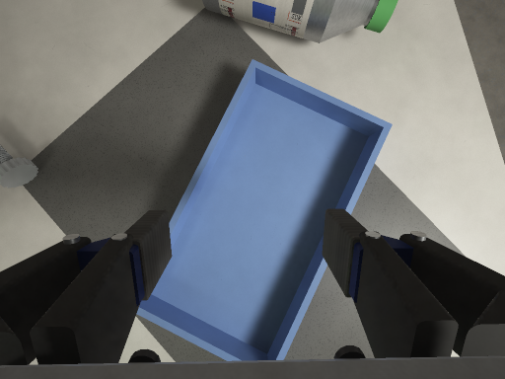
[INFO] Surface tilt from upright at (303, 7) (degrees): 27
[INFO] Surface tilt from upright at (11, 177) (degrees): 0
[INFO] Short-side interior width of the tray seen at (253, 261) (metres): 0.11
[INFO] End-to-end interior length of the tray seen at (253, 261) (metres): 0.21
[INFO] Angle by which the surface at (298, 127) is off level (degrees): 0
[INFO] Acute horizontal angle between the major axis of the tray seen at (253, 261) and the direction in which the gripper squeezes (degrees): 64
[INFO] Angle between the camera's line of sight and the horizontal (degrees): 86
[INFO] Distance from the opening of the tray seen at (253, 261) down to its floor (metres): 0.03
